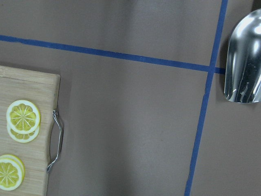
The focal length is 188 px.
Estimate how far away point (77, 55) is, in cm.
33.4
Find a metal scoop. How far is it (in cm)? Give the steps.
Position in the image: (245, 65)
Endpoints: (242, 18), (242, 102)
Apparent size = 102 − 18 = 84 px
Physical size ≈ 13.5 cm
Depth = focal length × physical size / apparent size = 188 × 13.5 / 84 = 30.2 cm
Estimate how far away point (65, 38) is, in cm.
33.2
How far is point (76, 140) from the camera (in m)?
0.347
